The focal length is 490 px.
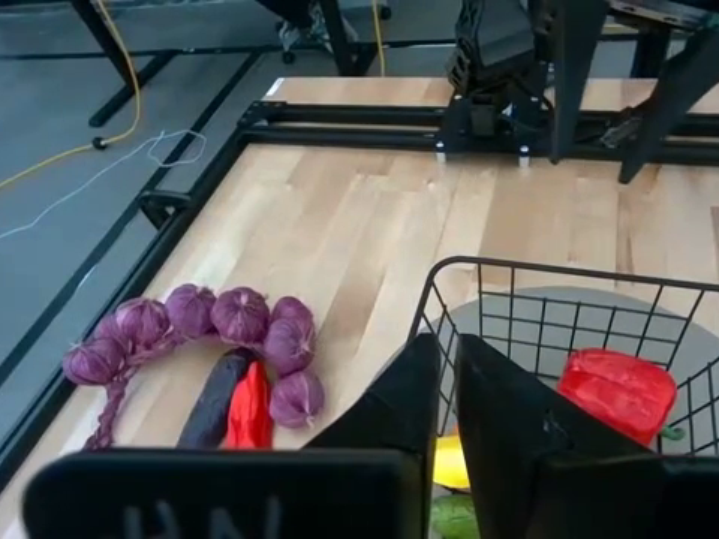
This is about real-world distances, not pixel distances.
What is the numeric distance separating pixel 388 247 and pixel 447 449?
315 millimetres

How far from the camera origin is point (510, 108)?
1.836 ft

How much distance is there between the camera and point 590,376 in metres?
0.325

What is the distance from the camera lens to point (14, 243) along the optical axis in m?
2.343

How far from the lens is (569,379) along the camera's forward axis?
33.4 centimetres

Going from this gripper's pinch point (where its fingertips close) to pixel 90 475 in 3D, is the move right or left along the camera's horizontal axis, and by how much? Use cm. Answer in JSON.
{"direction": "left", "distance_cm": 3.9}

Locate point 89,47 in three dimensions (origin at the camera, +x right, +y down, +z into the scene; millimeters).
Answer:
(-1898, -1572, 3578)

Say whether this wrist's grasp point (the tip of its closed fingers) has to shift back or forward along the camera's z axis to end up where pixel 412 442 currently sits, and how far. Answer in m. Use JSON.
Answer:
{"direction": "back", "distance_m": 0.048}

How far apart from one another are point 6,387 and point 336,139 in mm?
1627

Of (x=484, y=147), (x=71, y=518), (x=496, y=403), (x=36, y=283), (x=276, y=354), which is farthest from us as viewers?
(x=36, y=283)

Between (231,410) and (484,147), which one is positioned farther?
(484,147)

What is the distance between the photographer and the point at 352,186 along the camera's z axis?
0.676 m

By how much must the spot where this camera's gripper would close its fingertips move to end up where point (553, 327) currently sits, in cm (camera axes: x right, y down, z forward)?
(17.0, 3.7, 35.1)

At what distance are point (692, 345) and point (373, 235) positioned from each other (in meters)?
0.360

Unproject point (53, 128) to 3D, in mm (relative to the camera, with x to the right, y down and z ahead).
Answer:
(-1807, -841, 3024)

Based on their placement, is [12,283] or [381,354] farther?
[12,283]

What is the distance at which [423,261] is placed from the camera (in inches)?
21.91

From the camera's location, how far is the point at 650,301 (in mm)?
445

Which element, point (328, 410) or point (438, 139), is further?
point (438, 139)

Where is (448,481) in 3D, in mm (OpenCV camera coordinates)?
(56, 133, 299)

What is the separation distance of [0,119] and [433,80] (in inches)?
138.81

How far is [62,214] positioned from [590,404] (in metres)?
2.629

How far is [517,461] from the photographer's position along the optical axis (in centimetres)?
6.1

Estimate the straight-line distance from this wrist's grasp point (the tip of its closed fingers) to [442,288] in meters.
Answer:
0.423

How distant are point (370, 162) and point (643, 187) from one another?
360mm

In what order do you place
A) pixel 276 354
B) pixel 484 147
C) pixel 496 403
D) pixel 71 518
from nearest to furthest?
1. pixel 71 518
2. pixel 496 403
3. pixel 276 354
4. pixel 484 147

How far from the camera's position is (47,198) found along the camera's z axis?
2531 millimetres
